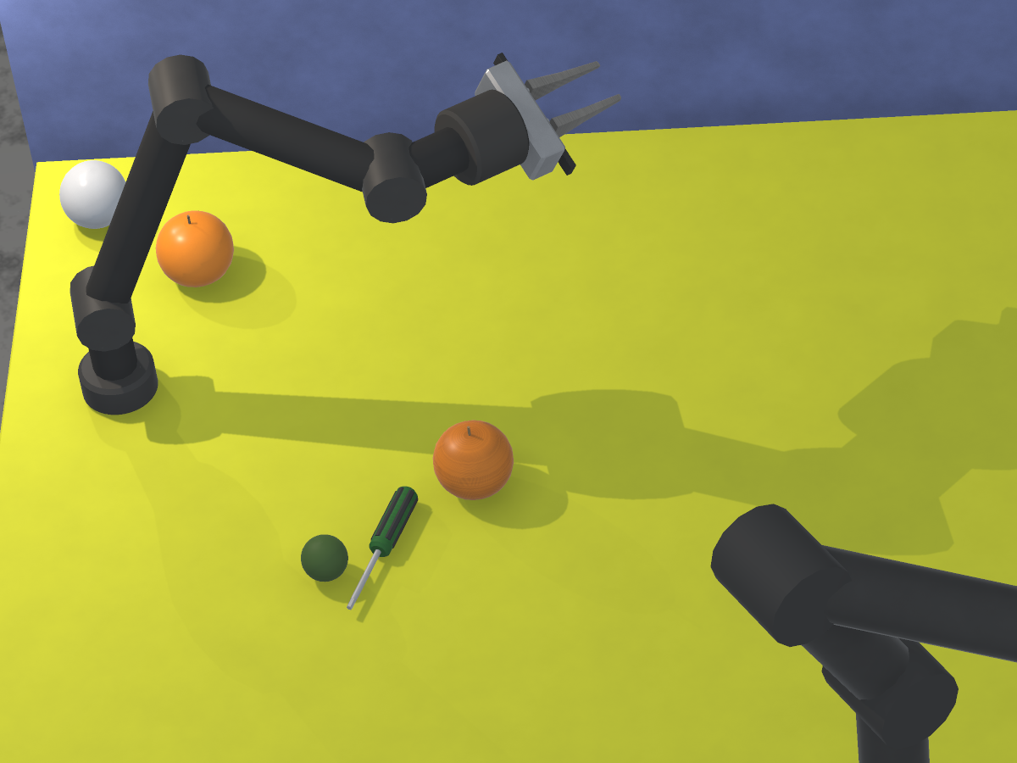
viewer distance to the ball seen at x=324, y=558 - 13.7 ft.
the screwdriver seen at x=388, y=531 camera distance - 13.8 ft.
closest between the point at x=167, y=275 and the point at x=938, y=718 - The point at x=938, y=718.
